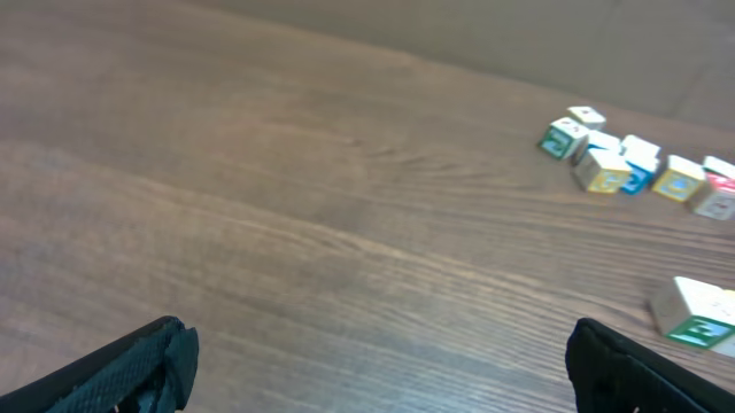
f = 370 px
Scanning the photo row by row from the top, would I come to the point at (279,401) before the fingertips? no
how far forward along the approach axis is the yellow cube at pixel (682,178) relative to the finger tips 26.4 cm
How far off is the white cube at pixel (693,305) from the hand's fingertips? 25.3 cm
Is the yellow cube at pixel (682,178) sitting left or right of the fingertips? right
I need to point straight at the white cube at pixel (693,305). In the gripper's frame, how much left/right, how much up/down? right: 20.8 cm, down: 8.8 cm
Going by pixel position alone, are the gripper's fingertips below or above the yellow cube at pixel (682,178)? below
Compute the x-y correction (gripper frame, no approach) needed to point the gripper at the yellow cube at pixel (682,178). right: 30.5 cm, down: 6.0 cm
